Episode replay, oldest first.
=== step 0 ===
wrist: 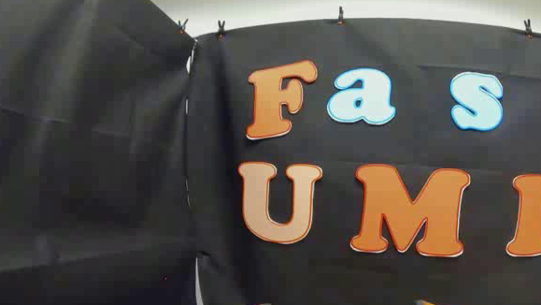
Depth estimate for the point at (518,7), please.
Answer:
Roughly 94.9 centimetres.
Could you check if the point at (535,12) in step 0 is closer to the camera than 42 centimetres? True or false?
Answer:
False.
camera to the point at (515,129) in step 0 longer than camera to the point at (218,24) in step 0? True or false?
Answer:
False.
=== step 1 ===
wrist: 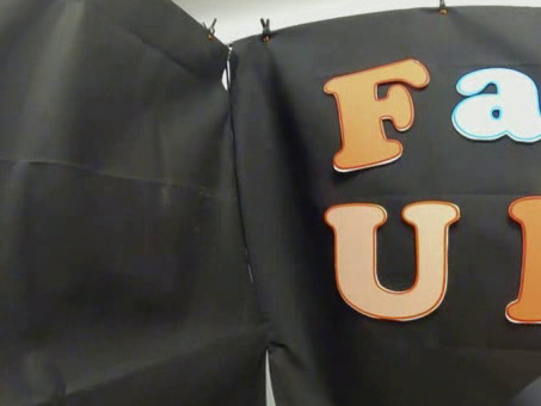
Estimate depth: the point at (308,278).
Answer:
Roughly 105.5 centimetres.
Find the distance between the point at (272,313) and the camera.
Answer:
Roughly 105.2 centimetres.
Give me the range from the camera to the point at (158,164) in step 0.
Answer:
Roughly 107.2 centimetres.
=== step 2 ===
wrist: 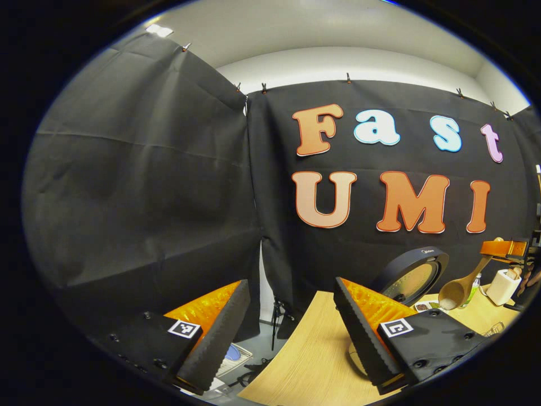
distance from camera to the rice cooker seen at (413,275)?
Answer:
Roughly 29.0 centimetres.
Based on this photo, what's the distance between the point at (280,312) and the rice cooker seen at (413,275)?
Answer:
Roughly 119.2 centimetres.
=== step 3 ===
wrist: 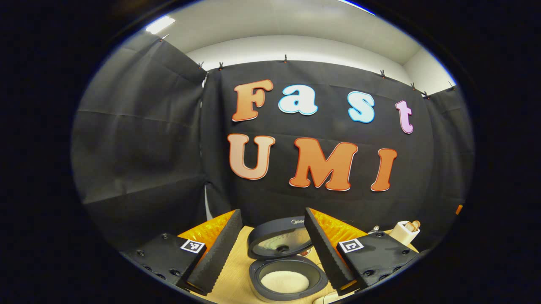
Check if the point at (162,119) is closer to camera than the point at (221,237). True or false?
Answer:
False.
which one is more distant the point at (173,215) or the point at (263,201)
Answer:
The point at (263,201).
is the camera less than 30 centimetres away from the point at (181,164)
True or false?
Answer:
False.
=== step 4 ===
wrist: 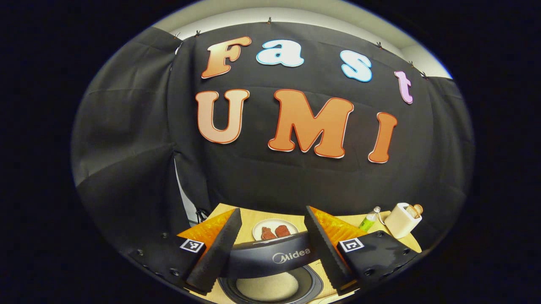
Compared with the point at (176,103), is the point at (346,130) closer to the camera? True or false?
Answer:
True.
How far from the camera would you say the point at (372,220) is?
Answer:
Roughly 37.5 centimetres.
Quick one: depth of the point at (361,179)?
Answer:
Roughly 57.5 centimetres.
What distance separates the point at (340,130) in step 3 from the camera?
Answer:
Roughly 67.9 centimetres.
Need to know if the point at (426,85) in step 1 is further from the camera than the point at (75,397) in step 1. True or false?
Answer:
True.
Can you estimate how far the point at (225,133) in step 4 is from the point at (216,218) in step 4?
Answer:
Roughly 61.3 centimetres.
